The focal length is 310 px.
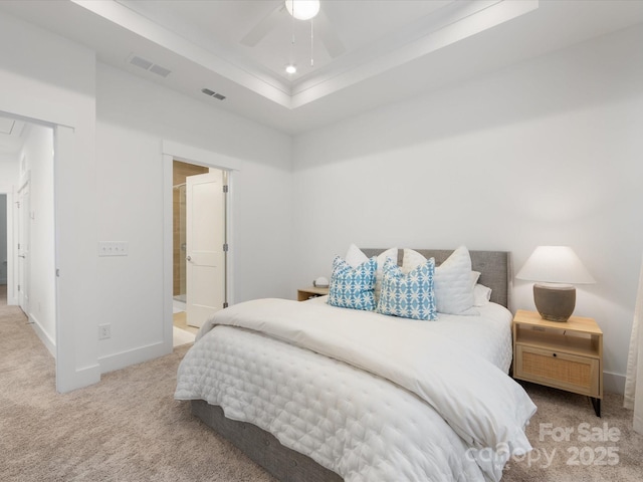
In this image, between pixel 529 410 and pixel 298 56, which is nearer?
pixel 529 410

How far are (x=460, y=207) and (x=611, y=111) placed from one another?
48.2 inches

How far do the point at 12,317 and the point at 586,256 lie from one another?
673cm

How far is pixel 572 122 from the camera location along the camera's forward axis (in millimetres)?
2398

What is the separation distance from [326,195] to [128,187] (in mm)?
2175

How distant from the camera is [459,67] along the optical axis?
2.66m

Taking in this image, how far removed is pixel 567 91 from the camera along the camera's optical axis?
2.42m

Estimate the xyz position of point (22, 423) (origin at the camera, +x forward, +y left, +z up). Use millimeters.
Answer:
(1884, 1839, -1122)

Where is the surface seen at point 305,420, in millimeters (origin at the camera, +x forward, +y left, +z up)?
(1285, 65, -753)

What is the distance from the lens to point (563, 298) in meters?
2.13

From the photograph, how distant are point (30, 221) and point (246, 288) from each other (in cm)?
306

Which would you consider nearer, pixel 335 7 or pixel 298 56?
pixel 335 7

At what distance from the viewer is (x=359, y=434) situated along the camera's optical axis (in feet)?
3.58

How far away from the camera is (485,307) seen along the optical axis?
2389mm

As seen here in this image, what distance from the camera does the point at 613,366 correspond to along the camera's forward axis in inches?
89.6

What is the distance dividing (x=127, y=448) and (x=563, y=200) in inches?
134

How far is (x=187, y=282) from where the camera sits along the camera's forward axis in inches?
167

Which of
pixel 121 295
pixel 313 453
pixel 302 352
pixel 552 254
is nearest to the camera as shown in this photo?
pixel 313 453

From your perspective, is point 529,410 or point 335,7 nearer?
point 529,410

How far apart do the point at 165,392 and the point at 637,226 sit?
3621 millimetres

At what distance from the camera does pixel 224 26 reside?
8.05 feet

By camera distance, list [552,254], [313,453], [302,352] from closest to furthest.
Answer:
[313,453], [302,352], [552,254]

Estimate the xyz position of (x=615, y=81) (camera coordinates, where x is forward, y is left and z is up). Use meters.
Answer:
(2.25, -2.16, 1.17)
